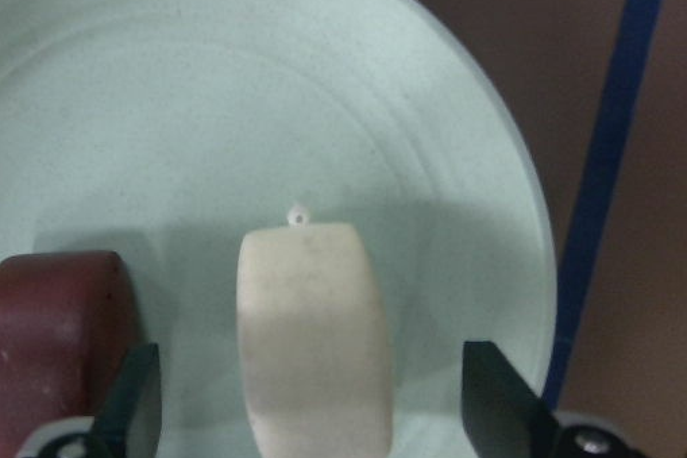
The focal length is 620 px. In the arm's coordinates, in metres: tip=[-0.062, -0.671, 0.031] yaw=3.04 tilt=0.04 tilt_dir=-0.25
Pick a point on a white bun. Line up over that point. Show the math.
White bun: at (311, 337)
Going straight down, the gripper lands at: (308, 368)
Offset right in the image: about 0.001 m
Offset up in the image: about 0.012 m
Image right, in the arm's axes = (cos(yaw), sin(yaw)) = (cos(3.04), sin(3.04)) = (-0.995, 0.101)
Image up, in the arm's axes = (-sin(yaw), cos(yaw)) = (-0.101, -0.995)
Move = offset right * image right + offset up * image up = 0.001 * (-0.995, 0.101) + 0.012 * (-0.101, -0.995) = (-0.002, -0.012) m
New position = tip + move = (-0.062, -0.671) + (-0.002, -0.012) = (-0.064, -0.683) m
Distance to move = sqrt((-0.002)^2 + (-0.012)^2) = 0.012 m
Lined up before moving (within 0.02 m)? 0.012 < 0.02, so yes
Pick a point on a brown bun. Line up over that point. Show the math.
Brown bun: at (47, 337)
Going straight down, the gripper lands at: (308, 368)
Offset right in the image: about -0.064 m
Offset up in the image: about 0.012 m
Image right, in the arm's axes = (cos(yaw), sin(yaw)) = (cos(3.04), sin(3.04)) = (-0.995, 0.101)
Image up, in the arm's axes = (-sin(yaw), cos(yaw)) = (-0.101, -0.995)
Move = offset right * image right + offset up * image up = -0.064 * (-0.995, 0.101) + 0.012 * (-0.101, -0.995) = (0.062, -0.018) m
New position = tip + move = (-0.062, -0.671) + (0.062, -0.018) = (0.000, -0.689) m
Distance to move = sqrt(0.062^2 + (-0.018)^2) = 0.065 m
Lined up before moving (within 0.02 m)? 0.065 >= 0.02, so no
